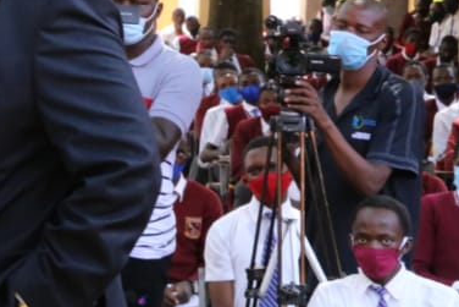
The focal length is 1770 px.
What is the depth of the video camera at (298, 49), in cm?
618.4
